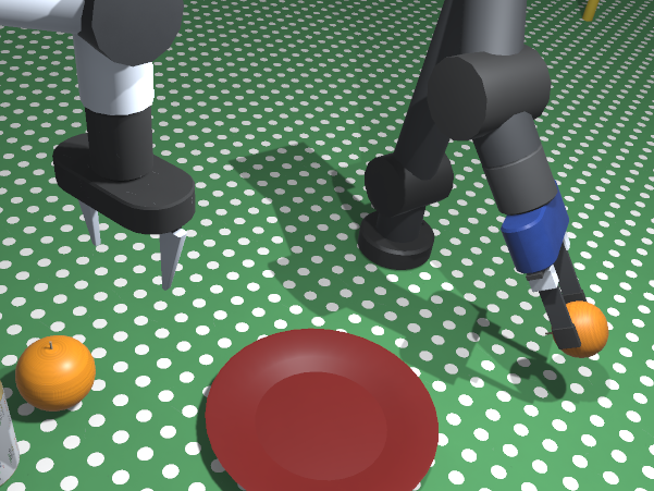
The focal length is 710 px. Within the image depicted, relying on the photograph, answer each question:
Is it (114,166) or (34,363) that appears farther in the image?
(34,363)

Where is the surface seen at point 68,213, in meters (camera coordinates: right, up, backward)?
(-0.383, 0.047, -1.053)

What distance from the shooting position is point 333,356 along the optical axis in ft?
2.870

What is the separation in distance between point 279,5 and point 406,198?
40.74 inches

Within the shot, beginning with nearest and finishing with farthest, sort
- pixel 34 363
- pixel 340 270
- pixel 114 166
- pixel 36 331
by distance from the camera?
pixel 114 166, pixel 34 363, pixel 36 331, pixel 340 270

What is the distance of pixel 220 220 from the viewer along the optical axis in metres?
1.082

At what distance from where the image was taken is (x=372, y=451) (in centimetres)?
78.1

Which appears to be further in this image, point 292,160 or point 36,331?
point 292,160

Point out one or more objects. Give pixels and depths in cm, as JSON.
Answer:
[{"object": "plate", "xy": [321, 422], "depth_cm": 80.3}]

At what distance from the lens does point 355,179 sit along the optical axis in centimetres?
121.5

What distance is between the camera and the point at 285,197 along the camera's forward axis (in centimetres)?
114.9

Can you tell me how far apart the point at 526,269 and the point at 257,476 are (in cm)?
34.9

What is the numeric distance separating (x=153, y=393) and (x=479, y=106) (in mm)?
475

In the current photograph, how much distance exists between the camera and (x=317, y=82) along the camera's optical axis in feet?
4.888

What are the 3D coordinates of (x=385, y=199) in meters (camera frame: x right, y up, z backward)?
(0.081, 0.063, -0.982)

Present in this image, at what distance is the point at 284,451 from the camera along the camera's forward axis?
0.768 metres

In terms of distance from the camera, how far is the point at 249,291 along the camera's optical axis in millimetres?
966

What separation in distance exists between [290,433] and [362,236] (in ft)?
1.146
